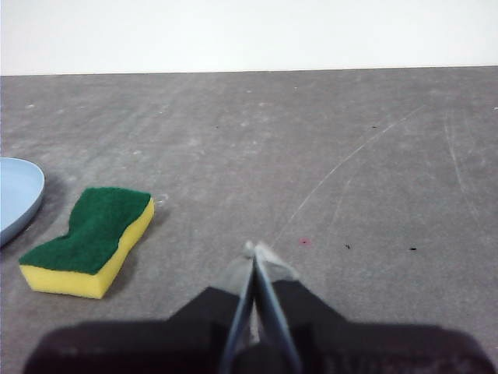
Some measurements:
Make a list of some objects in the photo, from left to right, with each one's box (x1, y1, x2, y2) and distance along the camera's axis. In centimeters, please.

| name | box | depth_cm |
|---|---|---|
| light blue plate | [0, 157, 44, 245] | 39.2 |
| green and yellow sponge | [19, 187, 154, 298] | 29.2 |

